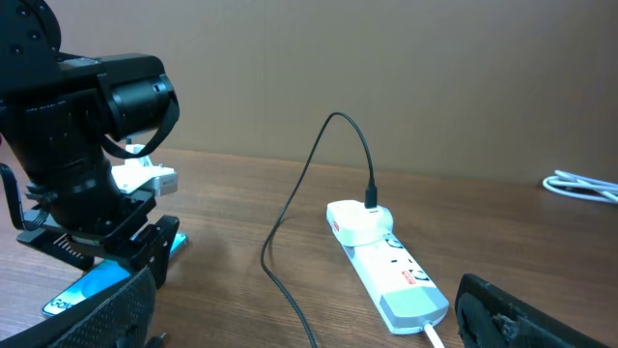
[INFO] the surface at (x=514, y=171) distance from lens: 0.57 metres
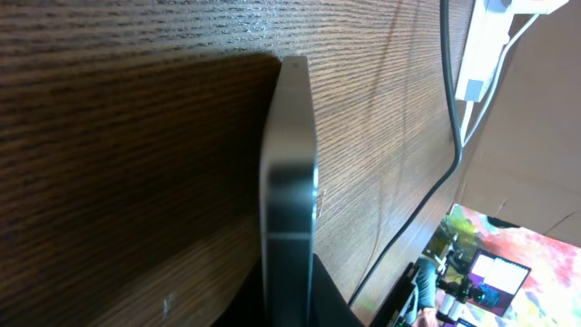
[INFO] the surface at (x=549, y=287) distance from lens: 1.92 metres
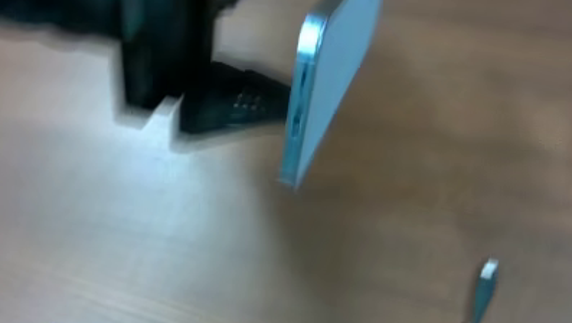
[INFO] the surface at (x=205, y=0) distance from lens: 0.23 metres
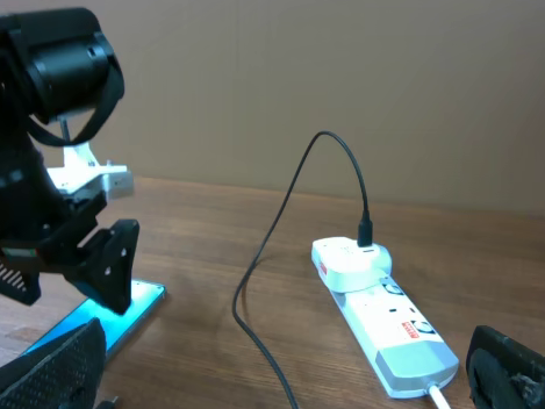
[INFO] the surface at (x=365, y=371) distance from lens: 0.31 metres
